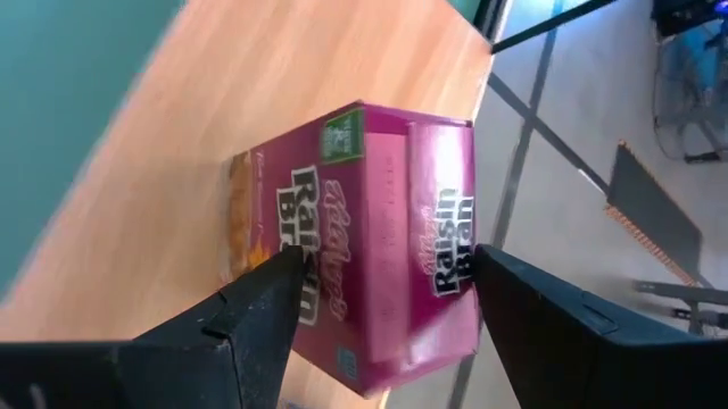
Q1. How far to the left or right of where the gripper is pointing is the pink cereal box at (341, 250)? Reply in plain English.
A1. My estimate is 0.7 inches left.

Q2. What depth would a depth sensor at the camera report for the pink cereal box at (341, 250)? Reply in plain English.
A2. 3.8 inches from the camera.

